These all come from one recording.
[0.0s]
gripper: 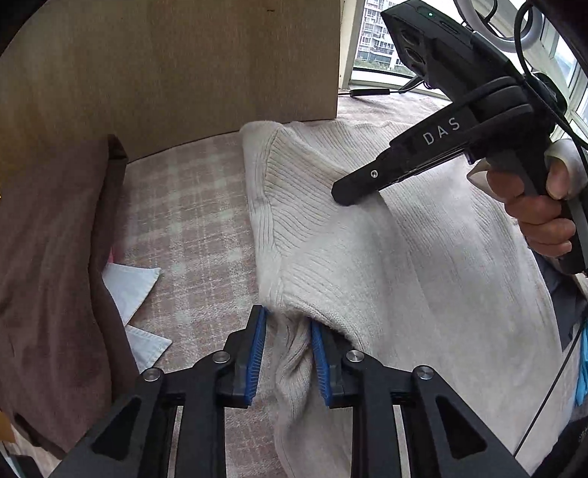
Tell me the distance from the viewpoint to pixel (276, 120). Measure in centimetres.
It's 27.0 cm away.
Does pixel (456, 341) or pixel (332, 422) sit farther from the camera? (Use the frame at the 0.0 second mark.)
Pixel (456, 341) is the more distant one.
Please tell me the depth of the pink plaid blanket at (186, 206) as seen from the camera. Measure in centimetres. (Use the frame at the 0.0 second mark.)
Looks like 20.1 cm.
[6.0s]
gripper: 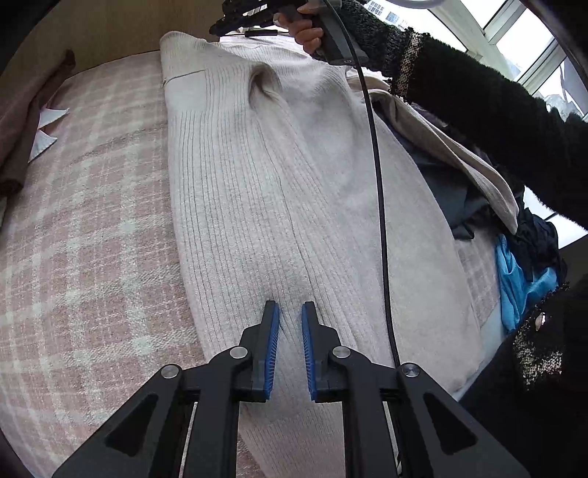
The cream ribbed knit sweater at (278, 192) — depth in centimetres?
The cream ribbed knit sweater at (278, 192) sits about 14.0 cm away.
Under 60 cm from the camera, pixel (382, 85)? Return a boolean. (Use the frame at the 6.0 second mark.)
true
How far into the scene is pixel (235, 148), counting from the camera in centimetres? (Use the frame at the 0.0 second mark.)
I'd say 24.7 cm.
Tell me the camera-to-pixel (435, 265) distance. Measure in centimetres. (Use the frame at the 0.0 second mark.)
Estimated at 18.1 cm.
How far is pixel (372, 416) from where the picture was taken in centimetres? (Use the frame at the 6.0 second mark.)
Looks like 4.6 cm.
